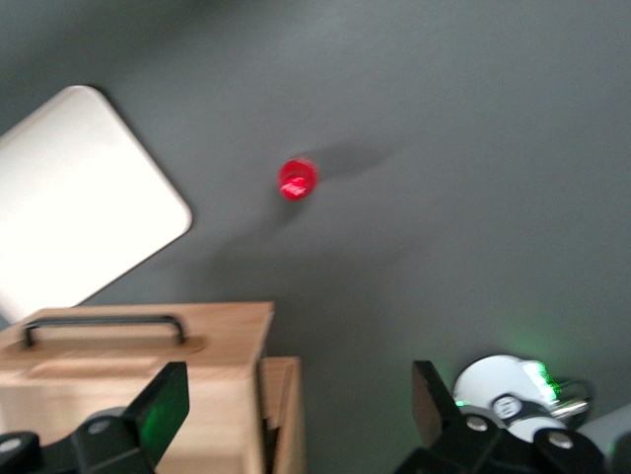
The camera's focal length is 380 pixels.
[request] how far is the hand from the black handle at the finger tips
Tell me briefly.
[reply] From the fingertips, the distance to the black handle comes to 15.0 in.
